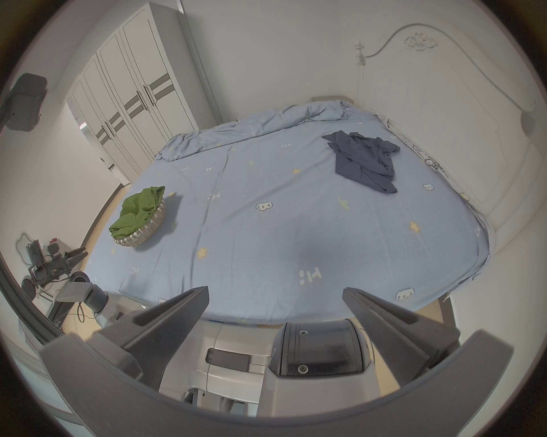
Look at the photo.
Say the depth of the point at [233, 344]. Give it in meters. 0.22 meters.
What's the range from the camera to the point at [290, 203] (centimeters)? Estimated at 45 centimeters.
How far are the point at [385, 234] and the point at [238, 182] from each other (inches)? approx 21 inches
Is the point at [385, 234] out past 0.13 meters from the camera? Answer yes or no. Yes
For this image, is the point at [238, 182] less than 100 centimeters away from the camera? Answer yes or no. Yes
